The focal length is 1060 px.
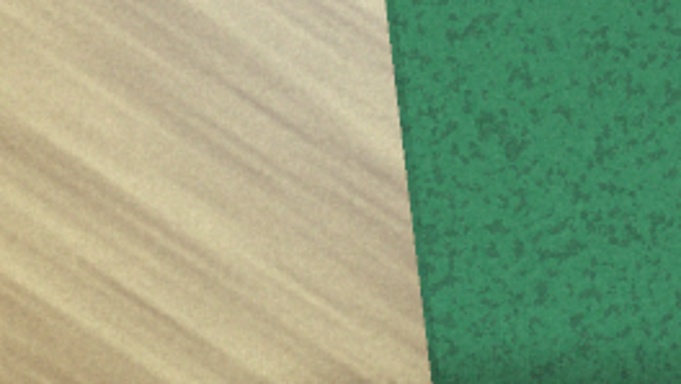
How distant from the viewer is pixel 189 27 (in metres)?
0.15

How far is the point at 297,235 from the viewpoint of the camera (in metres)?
0.15

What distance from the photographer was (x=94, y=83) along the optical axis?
0.15 m

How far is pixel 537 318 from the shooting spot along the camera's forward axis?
11.3 cm

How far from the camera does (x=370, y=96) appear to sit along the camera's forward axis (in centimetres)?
14.8
